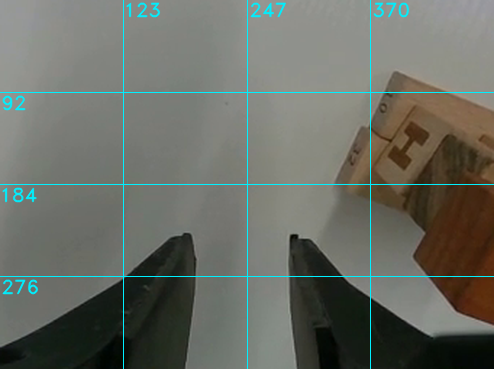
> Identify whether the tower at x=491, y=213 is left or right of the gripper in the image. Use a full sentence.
To bring the tool in line with the tower at x=491, y=213, nudge it right.
